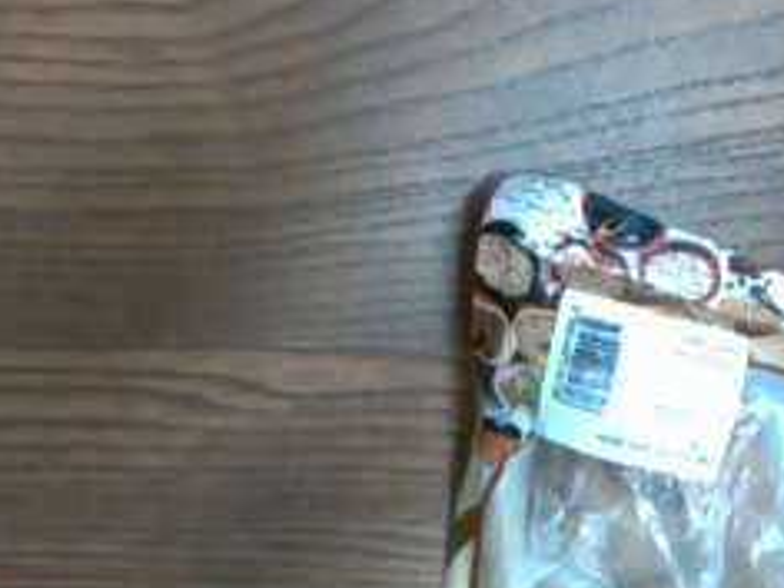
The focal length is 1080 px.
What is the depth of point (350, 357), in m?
0.310
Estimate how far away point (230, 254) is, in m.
0.306
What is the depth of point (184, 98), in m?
0.302
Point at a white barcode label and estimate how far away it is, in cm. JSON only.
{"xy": [646, 367], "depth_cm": 27.0}
